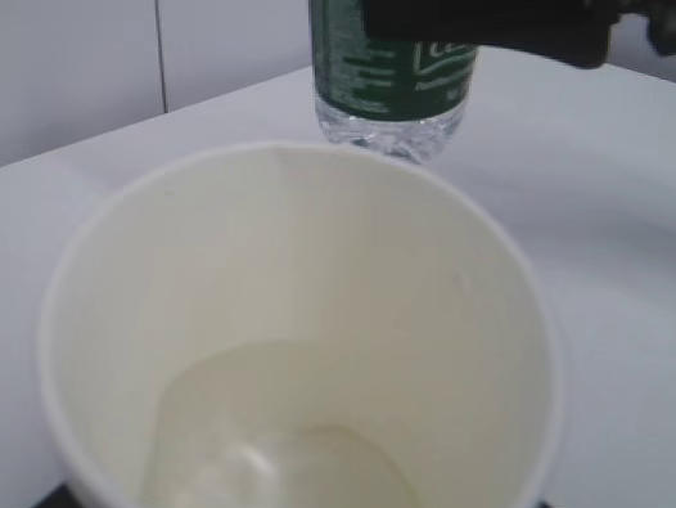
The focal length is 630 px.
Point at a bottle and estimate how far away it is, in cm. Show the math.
Location: (392, 97)
Endpoints: (314, 63), (464, 100)
Size in pixels = sqrt((464 - 314)**2 + (100 - 63)**2) = 154 px
True size ~ 5.4 cm
Distance = focal length * true size / size in pixels = 630 * 5.4 / 154 = 22.1 cm
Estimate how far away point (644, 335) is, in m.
0.281
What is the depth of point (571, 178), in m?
0.402
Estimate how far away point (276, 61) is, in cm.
52.2
